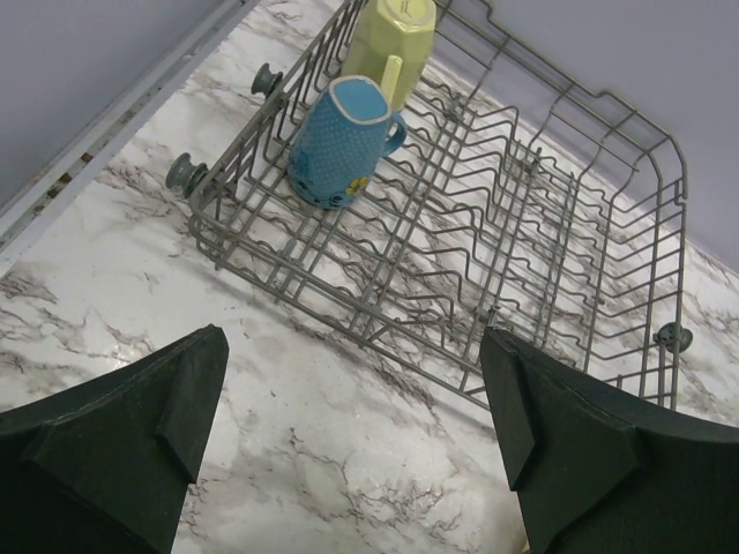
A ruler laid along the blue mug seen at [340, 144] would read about 117 millimetres.
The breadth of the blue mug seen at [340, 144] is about 74 millimetres.
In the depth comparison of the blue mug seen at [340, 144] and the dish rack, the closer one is the blue mug.
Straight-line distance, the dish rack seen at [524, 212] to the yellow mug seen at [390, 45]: 255 millimetres.
